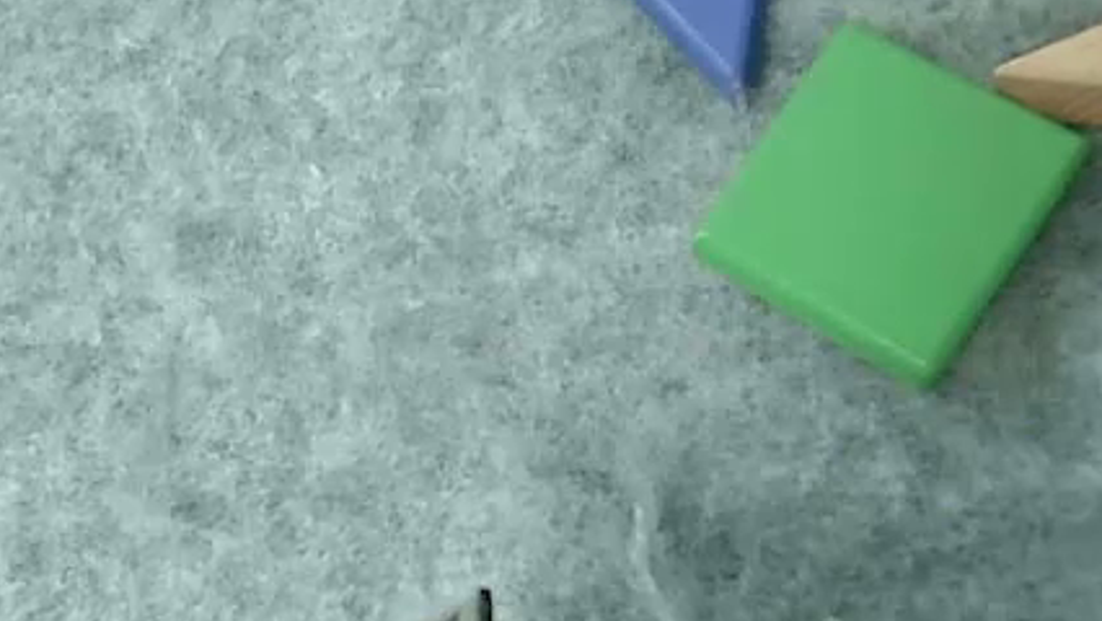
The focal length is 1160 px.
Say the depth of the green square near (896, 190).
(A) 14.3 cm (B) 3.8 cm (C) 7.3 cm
A
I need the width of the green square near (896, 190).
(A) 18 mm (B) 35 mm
B
